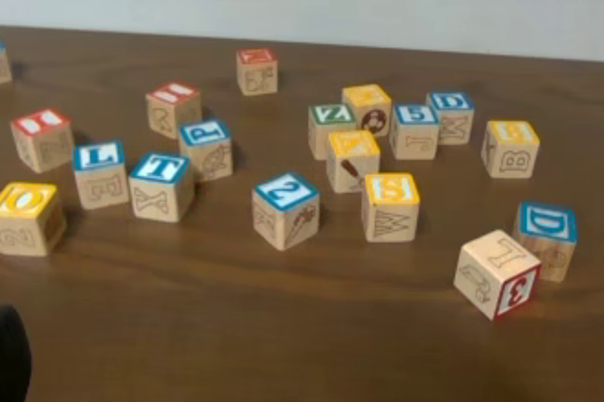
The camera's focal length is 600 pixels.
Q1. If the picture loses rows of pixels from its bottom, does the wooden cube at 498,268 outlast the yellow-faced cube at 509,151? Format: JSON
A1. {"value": "no"}

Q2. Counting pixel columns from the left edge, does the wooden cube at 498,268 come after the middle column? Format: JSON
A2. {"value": "yes"}

